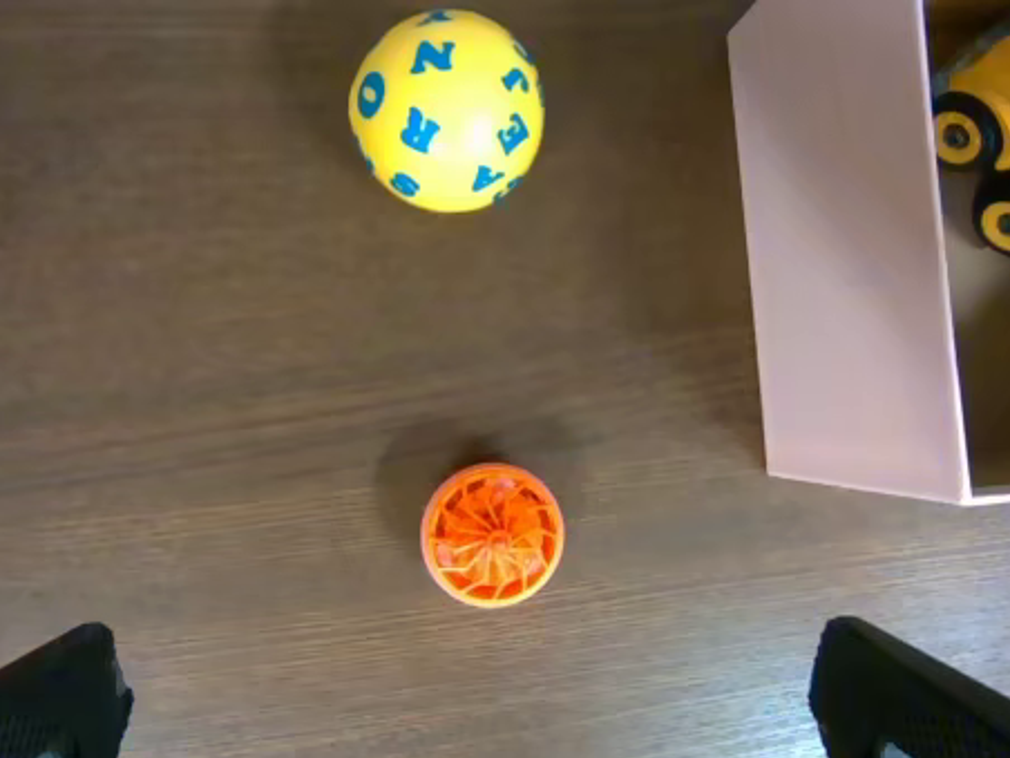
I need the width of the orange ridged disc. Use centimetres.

The orange ridged disc: about 5.1 cm.

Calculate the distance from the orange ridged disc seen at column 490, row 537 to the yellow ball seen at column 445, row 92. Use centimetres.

That's roughly 14.8 cm.

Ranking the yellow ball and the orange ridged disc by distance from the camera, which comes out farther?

The orange ridged disc is further.

